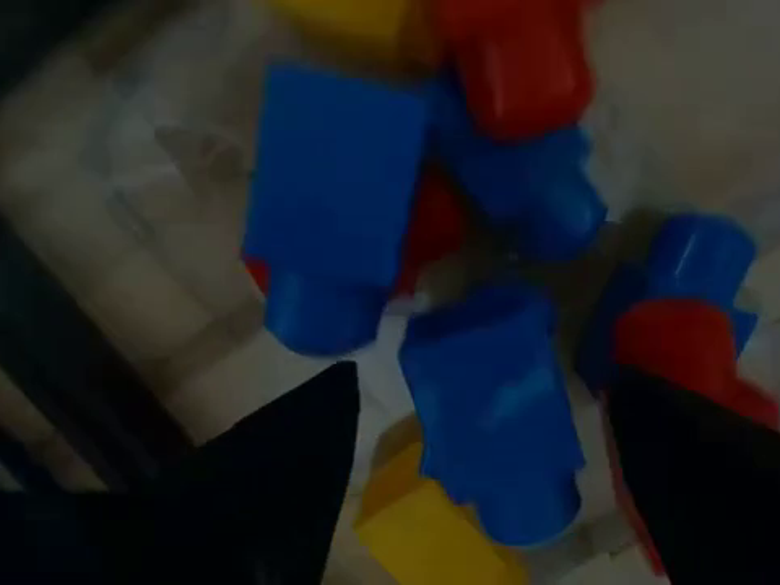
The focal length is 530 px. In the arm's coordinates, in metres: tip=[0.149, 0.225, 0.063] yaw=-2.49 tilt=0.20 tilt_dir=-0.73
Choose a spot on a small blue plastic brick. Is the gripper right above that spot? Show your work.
Small blue plastic brick: pixel (502, 457)
Going straight down, the gripper lands at: (492, 385)
Gap right in the image ≈ 0.002 m
Gap up in the image ≈ -0.017 m
Image right, in the arm's axes = (cos(yaw), sin(yaw)) = (cos(-2.49), sin(-2.49)) = (-0.795, -0.606)
Image up, in the arm's axes = (-sin(yaw), cos(yaw)) = (0.606, -0.795)
Move = gap right × image right + gap up × image up = 0.002 × (-0.795, -0.606) + (-0.017) × (0.606, -0.795) = (-0.012, 0.012) m
New position = tip + move = (0.149, 0.225) + (-0.012, 0.012) = (0.137, 0.237) m
Distance to move = √((-0.012)² + 0.012²) = 0.017 m
Lined up (within 0.02 m)? 0.017 < 0.02, so yes
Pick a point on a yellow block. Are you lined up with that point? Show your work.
Yellow block: pixel (420, 533)
Going straight down, the gripper lands at: (492, 385)
Gap right in the image ≈ -0.019 m
Gap up in the image ≈ -0.060 m
Image right, in the arm's axes = (cos(yaw), sin(yaw)) = (cos(-2.49), sin(-2.49)) = (-0.795, -0.606)
Image up, in the arm's axes = (-sin(yaw), cos(yaw)) = (0.606, -0.795)
Move = gap right × image right + gap up × image up = -0.019 × (-0.795, -0.606) + (-0.060) × (0.606, -0.795) = (-0.021, 0.059) m
New position = tip + move = (0.149, 0.225) + (-0.021, 0.059) = (0.128, 0.284) m
Distance to move = √((-0.021)² + 0.059²) = 0.063 m
Lined up (within 0.02 m)? 0.063 ≥ 0.02, so no
